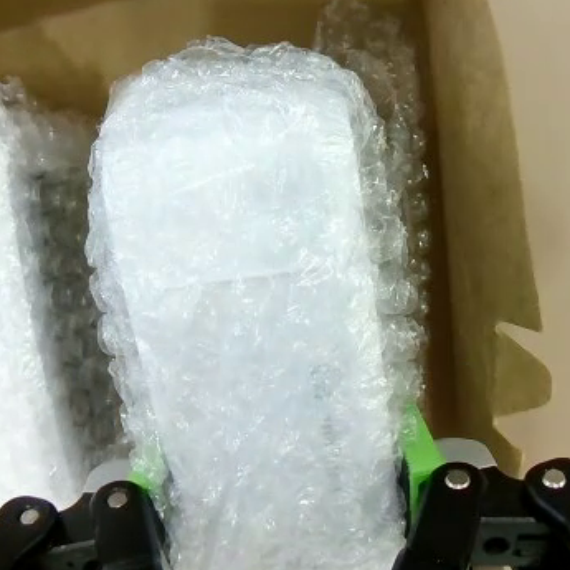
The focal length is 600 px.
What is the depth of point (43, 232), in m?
0.153
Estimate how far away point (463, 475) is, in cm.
10.0
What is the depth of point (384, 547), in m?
0.116
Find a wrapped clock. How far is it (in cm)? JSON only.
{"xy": [233, 316], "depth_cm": 10.5}
